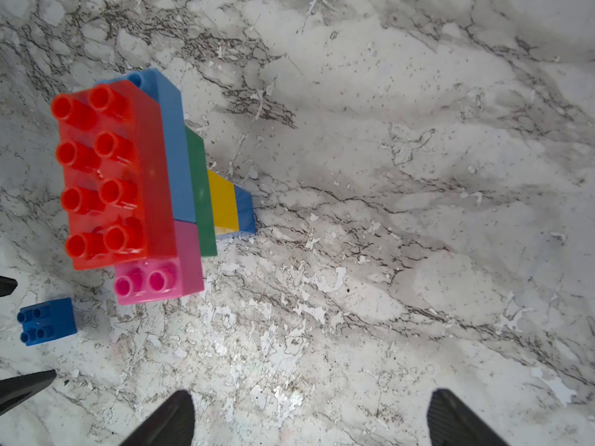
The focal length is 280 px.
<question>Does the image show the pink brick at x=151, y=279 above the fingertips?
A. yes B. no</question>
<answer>A</answer>
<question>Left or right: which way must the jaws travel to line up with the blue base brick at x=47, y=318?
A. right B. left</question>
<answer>B</answer>
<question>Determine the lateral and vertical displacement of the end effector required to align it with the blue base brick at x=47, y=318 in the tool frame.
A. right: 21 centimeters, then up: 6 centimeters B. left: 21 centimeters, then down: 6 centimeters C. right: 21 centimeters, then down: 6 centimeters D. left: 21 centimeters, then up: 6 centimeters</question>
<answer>B</answer>
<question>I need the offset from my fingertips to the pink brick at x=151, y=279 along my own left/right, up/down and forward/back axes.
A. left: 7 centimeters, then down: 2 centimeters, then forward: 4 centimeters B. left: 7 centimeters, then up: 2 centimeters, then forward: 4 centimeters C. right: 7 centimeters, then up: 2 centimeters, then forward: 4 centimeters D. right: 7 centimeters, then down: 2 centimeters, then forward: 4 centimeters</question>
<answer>B</answer>
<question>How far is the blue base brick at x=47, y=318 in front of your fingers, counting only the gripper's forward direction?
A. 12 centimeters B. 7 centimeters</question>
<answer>A</answer>
